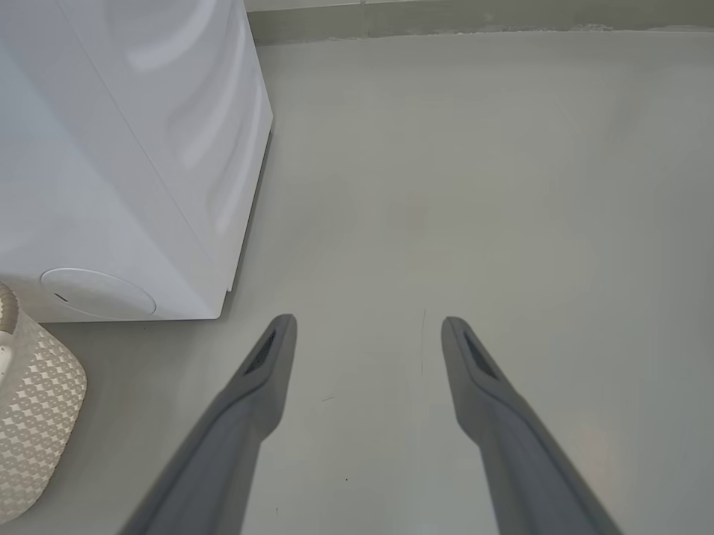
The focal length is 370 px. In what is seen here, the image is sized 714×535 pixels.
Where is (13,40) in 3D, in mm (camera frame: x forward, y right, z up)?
(164, -166, 110)

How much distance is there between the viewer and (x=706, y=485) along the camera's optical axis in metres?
0.278

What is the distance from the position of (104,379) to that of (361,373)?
27.8 cm

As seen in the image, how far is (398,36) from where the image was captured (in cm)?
75.5

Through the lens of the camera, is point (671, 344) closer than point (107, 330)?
Yes

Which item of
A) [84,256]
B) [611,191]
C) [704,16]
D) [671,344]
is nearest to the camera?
[84,256]

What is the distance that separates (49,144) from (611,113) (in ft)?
2.312

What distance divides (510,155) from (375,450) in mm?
435

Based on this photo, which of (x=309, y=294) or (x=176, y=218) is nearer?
(x=176, y=218)

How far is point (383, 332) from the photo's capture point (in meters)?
0.385

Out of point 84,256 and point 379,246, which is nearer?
point 84,256

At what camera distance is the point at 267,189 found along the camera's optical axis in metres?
0.527

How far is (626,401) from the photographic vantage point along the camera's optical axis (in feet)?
1.057

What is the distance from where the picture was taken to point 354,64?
70.9 centimetres

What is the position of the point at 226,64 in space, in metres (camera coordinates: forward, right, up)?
(0.413, -0.149, 0.234)

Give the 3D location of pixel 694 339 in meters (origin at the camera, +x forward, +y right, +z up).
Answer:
(0.348, 0.336, -0.072)

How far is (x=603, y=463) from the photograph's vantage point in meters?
0.296

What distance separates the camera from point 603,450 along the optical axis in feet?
0.991

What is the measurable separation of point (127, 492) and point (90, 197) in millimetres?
265

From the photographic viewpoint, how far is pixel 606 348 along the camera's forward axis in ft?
1.155

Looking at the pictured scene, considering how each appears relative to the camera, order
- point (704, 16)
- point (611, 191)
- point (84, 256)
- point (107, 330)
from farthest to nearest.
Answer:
1. point (704, 16)
2. point (611, 191)
3. point (107, 330)
4. point (84, 256)

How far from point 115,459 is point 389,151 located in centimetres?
50.4

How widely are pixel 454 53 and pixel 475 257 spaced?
0.495m
